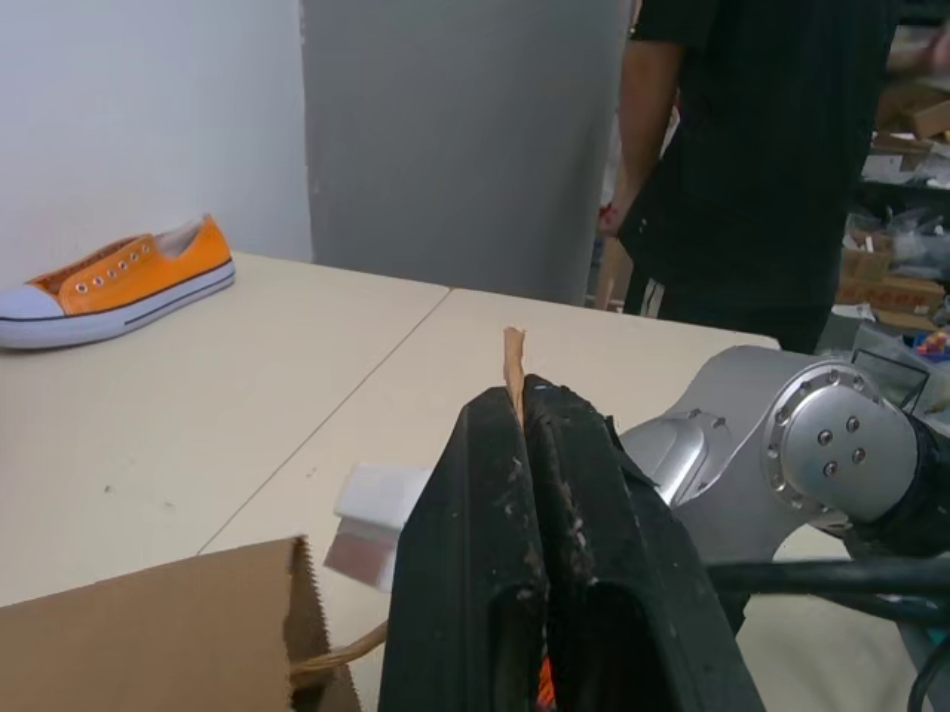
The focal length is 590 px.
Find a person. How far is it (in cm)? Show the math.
Location: (772, 150)
Edge pixels: (619, 126), (858, 179)
Span in pixels = √((858 − 619)² + (179 − 126)²) = 245 px
True span ≈ 37.3 cm
Depth = focal length × true span / span in pixels = 590 × 37.3 / 245 = 89.8 cm
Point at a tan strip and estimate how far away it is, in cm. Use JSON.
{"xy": [514, 352], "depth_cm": 10.4}
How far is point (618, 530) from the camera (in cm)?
6.2
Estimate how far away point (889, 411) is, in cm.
21.2
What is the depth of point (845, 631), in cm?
32.0
